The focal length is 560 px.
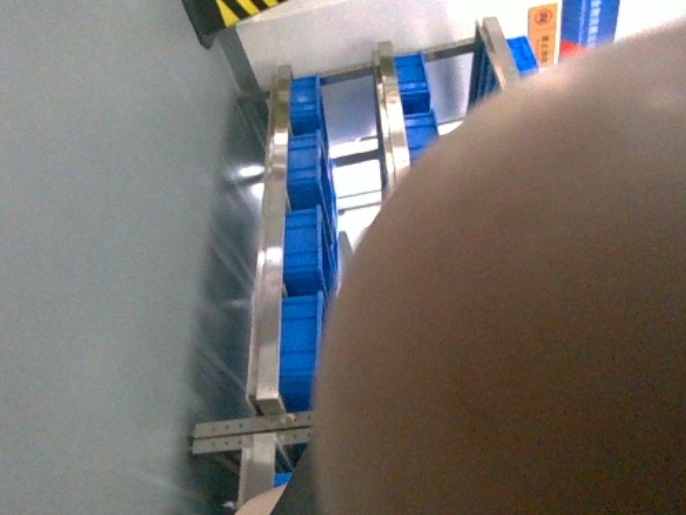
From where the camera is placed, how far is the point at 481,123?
3.00 inches

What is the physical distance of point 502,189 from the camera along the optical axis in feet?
0.22

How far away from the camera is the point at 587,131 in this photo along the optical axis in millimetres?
64

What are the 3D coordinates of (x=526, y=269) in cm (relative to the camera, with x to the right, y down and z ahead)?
(2.0, 0.1, 6.0)

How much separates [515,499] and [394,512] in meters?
0.02

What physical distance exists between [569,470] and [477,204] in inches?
1.23

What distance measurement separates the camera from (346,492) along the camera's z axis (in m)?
0.07

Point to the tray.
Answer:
[300, 336]

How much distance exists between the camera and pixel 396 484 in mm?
66

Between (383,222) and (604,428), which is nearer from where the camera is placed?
(604,428)

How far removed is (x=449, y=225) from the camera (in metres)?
0.07

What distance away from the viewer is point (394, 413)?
0.07 meters

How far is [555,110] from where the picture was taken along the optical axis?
0.07 metres

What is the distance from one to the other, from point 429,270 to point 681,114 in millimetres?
33

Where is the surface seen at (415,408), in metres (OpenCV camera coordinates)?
(0.008, 0.018, 0.064)

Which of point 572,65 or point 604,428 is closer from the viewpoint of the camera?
point 604,428

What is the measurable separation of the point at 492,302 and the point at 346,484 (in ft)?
0.10
